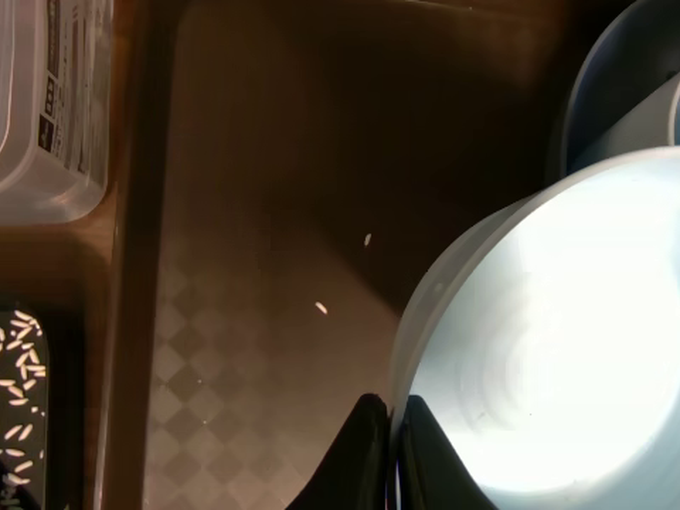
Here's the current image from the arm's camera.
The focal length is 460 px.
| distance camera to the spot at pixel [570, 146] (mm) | 179 |
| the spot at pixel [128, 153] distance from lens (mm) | 208 |
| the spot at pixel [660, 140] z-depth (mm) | 144 |
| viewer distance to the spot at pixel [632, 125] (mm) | 162 |
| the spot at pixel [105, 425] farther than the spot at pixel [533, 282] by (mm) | 78 |
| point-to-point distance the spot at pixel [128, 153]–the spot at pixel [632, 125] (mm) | 206 |
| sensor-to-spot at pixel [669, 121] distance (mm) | 140 |
